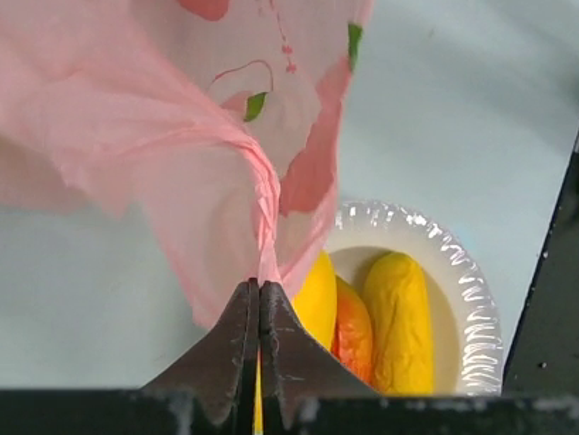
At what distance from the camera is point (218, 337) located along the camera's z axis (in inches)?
4.12

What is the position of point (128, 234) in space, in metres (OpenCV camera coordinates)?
(-0.108, 0.011, 0.366)

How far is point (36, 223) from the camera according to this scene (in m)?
0.348

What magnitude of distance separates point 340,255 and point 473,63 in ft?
0.713

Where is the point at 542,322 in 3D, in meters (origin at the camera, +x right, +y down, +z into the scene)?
(0.208, 0.086, 0.461)

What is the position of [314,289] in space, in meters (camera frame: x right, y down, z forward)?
(0.014, 0.041, 0.318)

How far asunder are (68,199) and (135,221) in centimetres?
4.5

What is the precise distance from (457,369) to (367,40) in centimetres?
25.9

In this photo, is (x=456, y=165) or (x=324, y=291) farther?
(x=456, y=165)

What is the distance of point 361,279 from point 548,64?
0.904ft

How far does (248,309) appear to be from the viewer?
12.3 centimetres

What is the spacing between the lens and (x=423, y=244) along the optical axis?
398 mm

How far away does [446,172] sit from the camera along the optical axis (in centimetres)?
45.2

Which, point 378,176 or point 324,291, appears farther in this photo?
point 378,176

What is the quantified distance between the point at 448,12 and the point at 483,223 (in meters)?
0.179

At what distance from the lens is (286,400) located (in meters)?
0.074

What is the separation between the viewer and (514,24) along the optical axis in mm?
496

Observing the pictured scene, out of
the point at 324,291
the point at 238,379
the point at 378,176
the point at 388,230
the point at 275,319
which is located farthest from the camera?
the point at 378,176

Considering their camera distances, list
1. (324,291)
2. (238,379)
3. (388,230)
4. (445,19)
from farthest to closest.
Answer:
(445,19), (388,230), (324,291), (238,379)

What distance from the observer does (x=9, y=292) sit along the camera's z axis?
1.108 feet

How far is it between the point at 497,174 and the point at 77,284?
339 millimetres

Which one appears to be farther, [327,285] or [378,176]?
[378,176]

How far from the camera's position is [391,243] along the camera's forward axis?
392mm
